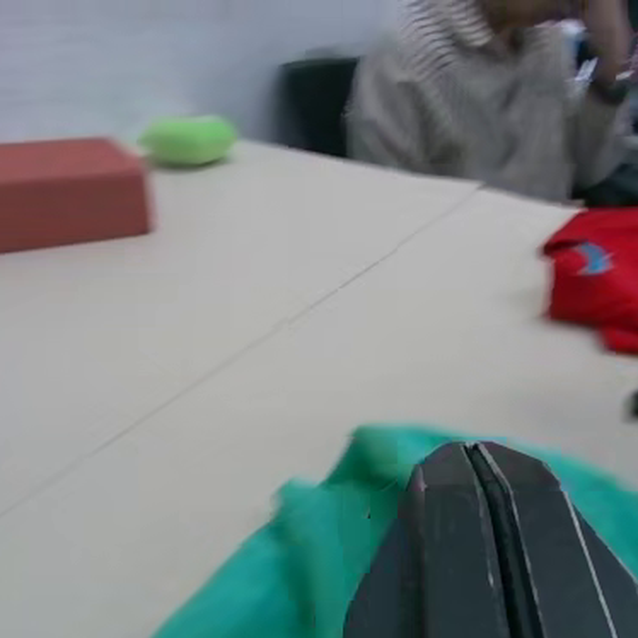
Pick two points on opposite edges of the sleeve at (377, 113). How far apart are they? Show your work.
Physical size ~ 10.7 cm
Endpoints: (347, 118), (421, 108)
Apparent size = sqrt((421 - 347)**2 + (118 - 108)**2) = 75 px
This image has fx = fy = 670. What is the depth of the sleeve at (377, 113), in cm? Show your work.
Distance = focal length * physical size / apparent size = 670 * 10.7 / 75 = 95.6 cm
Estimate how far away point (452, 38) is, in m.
0.90
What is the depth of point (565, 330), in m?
0.46
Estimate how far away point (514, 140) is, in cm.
94.3
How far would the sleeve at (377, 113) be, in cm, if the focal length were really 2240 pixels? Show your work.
Distance = focal length * physical size / apparent size = 2240 * 10.7 / 75 = 319.6 cm
